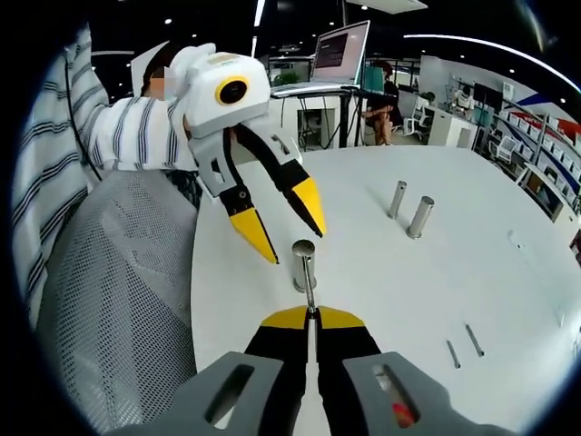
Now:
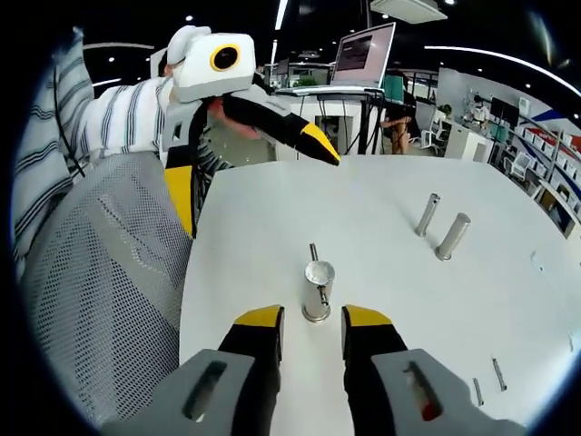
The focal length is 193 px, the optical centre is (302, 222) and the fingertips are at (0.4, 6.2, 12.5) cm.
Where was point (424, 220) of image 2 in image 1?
[394, 204]
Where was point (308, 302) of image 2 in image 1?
[297, 276]
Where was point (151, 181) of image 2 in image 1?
[159, 192]
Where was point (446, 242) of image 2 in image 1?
[415, 223]
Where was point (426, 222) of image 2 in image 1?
[396, 206]
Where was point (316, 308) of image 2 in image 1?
[302, 279]
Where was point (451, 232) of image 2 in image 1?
[418, 214]
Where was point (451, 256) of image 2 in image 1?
[421, 235]
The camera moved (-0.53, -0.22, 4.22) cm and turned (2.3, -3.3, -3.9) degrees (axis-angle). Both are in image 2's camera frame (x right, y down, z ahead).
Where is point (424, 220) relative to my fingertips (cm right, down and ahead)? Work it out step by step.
In image 1: (394, 204)
Lens distortion: too large to triangulate
Depth ~ 21.9 cm
Right of the camera ~ 16.1 cm
Down from the camera ~ -0.3 cm
Offset = (right, down, depth) - fingertips = (16.1, -0.3, 21.9) - (0.4, 6.2, 12.5) = (15.7, -6.5, 9.4) cm
If I closed now, would that point be between the fingertips? no
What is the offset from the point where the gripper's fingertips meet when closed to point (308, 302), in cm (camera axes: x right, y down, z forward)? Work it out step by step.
In image 1: (297, 276)
Lens distortion: too large to triangulate
Depth ~ 14.2 cm
Right of the camera ~ 0.4 cm
Down from the camera ~ 6.3 cm
Offset = (right, down, depth) - fingertips = (0.4, 6.3, 14.2) - (0.4, 6.2, 12.5) = (0.0, 0.1, 1.7) cm
If I closed now, would that point be between the fingertips? no
